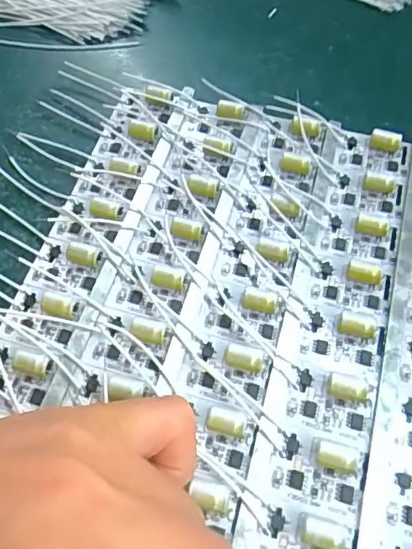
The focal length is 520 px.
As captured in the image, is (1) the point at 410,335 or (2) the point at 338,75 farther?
(2) the point at 338,75

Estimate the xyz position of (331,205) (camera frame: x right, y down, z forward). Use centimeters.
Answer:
(5.3, -2.9, 21.9)

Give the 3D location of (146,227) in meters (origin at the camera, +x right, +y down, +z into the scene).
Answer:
(-0.025, -0.020, 0.214)

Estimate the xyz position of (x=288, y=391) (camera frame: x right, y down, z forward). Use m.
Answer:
(0.028, 0.040, 0.183)

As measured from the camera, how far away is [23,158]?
232 millimetres

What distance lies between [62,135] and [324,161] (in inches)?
4.75

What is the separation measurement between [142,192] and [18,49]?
124mm

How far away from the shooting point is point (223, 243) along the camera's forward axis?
211 millimetres

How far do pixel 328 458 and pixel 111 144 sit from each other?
15.7 cm

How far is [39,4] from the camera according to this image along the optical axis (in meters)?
0.277

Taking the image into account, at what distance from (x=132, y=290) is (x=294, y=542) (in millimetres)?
100

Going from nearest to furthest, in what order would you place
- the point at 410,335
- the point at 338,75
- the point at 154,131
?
the point at 410,335 → the point at 154,131 → the point at 338,75

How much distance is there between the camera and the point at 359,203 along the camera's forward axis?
0.720 ft

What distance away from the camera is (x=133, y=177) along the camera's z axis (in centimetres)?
22.1

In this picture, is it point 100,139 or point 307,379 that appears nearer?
point 307,379

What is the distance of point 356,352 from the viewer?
0.619ft

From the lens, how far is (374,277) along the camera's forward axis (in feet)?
0.647

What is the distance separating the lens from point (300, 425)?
0.178 meters

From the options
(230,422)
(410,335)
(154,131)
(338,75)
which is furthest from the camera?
(338,75)

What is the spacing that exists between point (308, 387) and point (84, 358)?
0.260 feet

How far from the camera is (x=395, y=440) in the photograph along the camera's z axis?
17.5cm
